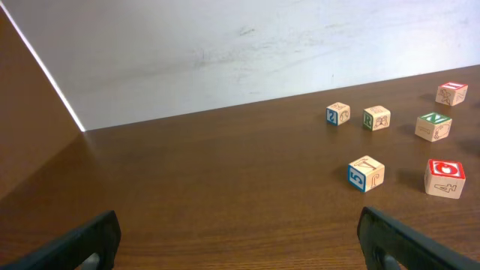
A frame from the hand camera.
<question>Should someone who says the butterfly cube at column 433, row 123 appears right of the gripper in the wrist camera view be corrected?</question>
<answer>no</answer>
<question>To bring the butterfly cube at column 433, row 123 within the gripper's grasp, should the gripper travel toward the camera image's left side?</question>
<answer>no</answer>
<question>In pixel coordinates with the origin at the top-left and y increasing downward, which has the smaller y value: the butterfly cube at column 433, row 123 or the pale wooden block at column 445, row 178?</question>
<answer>the butterfly cube</answer>
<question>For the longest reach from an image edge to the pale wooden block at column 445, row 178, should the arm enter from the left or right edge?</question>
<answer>left</answer>
